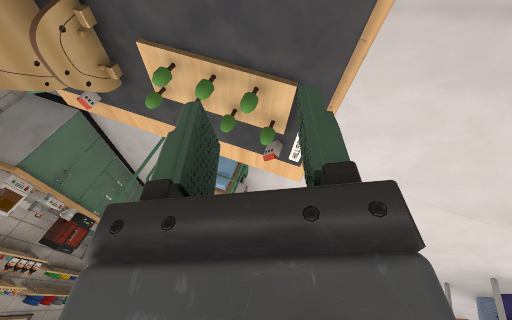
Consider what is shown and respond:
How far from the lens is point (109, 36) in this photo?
310mm

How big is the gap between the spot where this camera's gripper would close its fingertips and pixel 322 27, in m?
0.148

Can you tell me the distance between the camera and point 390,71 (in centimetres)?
105.6

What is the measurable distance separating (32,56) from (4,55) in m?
0.032

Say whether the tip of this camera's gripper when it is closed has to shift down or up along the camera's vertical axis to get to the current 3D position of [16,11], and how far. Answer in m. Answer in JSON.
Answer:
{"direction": "up", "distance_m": 0.172}

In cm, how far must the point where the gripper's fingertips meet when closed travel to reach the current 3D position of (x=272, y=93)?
16.8

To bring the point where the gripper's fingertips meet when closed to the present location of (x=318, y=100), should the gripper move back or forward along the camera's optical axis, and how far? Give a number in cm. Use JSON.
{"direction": "back", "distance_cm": 2.8}

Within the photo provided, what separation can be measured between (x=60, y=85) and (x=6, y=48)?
8.1 centimetres

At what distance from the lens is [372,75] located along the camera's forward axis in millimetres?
1099

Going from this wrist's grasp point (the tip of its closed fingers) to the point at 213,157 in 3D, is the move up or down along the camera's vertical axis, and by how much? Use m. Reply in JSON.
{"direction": "down", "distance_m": 0.022}

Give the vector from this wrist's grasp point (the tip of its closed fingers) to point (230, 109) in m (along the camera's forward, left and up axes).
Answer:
(0.204, 0.037, 0.053)

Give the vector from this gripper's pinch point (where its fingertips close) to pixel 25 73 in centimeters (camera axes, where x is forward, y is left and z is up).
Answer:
(19.1, 33.4, 10.2)

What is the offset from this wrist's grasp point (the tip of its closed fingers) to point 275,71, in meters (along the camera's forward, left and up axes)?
(0.138, -0.025, 0.084)

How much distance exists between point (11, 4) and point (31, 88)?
0.107m

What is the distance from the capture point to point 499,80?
939 millimetres

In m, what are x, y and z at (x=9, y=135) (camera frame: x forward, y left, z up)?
(2.034, 2.276, 0.226)

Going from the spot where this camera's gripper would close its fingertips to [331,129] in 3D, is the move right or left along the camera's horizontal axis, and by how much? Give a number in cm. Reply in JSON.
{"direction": "right", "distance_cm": 3.2}

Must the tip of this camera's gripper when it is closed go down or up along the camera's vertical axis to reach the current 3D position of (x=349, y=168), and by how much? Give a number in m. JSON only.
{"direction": "down", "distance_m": 0.026}

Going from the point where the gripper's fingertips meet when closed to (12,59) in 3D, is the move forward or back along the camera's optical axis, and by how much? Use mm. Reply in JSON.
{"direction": "forward", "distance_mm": 172}

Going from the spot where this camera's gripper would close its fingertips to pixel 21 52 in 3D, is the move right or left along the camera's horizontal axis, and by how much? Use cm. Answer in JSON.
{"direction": "left", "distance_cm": 32.7}
